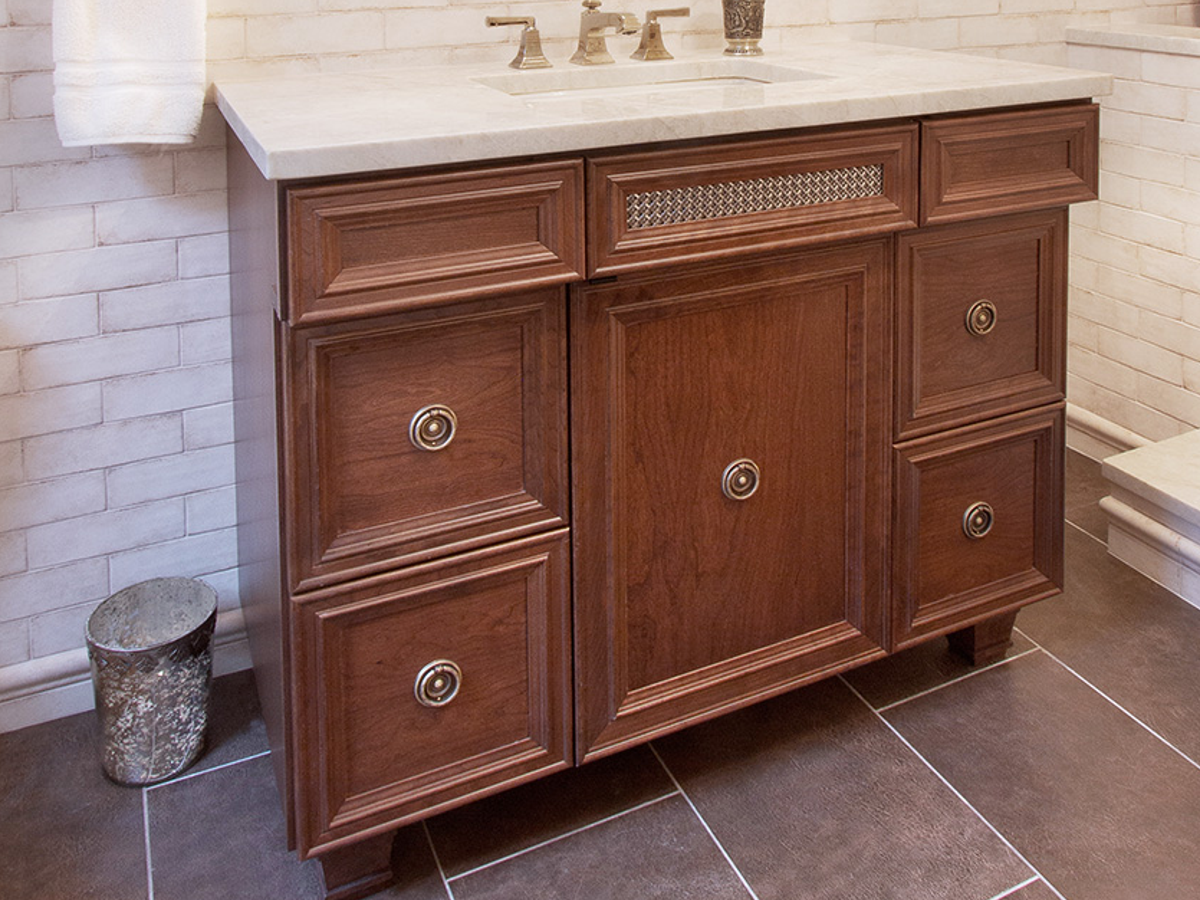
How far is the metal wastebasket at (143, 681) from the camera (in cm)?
199.3
